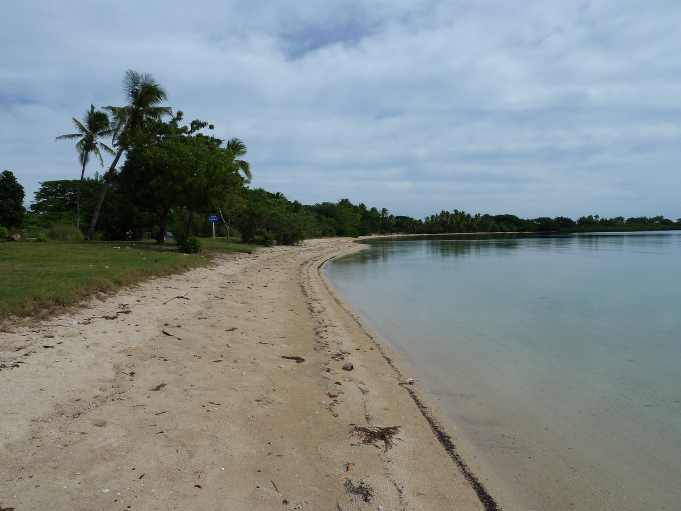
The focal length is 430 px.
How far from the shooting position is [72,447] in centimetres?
344

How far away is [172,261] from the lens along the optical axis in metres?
14.9

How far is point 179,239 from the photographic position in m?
21.1

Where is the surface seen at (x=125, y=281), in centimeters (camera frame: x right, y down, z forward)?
(-493, 61, 977)

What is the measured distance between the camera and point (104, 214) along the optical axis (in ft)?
101

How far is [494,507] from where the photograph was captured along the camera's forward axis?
132 inches

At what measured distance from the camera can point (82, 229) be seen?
33.9 metres

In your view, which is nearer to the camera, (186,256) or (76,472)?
(76,472)

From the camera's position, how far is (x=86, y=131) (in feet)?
94.3

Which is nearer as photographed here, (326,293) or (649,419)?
(649,419)

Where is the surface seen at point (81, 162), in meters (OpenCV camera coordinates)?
(-17.76, -6.36, 29.17)

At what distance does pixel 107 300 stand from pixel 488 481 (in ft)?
24.3

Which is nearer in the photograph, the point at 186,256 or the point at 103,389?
the point at 103,389

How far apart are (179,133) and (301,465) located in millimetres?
27370

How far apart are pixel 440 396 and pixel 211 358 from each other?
129 inches

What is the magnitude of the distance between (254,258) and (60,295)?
18.0m

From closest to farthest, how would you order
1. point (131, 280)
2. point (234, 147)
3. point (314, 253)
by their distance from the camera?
point (131, 280) < point (314, 253) < point (234, 147)

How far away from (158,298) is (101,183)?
3316cm

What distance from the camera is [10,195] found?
32969 mm

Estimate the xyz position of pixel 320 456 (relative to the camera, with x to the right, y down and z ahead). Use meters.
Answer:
(-0.18, 1.80, 3.80)

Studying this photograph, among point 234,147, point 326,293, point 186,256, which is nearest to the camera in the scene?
point 326,293

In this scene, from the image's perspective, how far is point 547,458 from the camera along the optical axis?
4.31 meters

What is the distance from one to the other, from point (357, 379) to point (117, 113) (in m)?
26.9
